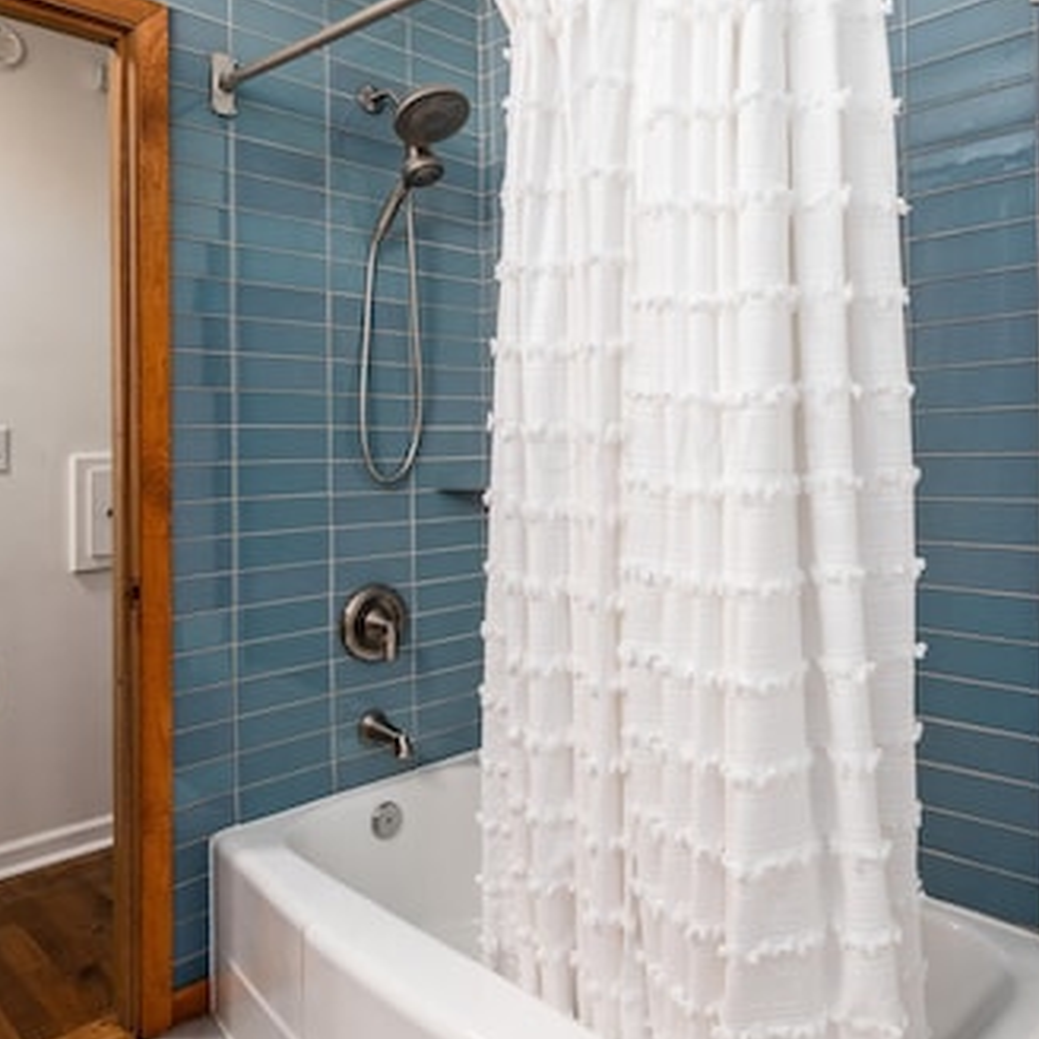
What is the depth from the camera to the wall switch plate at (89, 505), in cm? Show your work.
Edges: (90, 452), (89, 573)
Actual span parallel to the image plane ~ 35.1 cm
Apparent span = sqrt((90 - 89)**2 + (573 - 452)**2) = 121 px
Focal length ~ 940 px
Depth = focal length * actual span / apparent span = 940 * 35.1 / 121 = 272.7 cm
